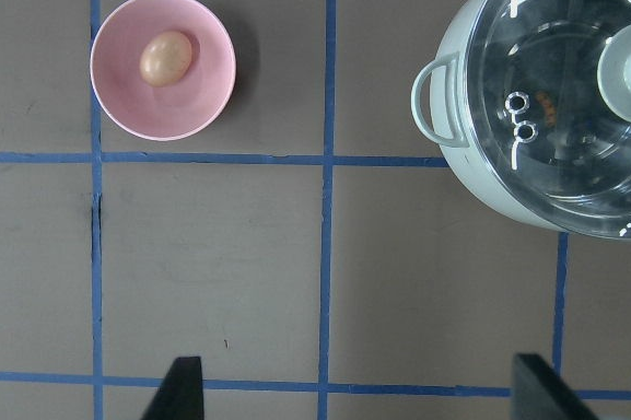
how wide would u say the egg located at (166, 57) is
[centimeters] My estimate is 6.0 cm.
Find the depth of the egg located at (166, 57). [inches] I'd say 19.5 in.
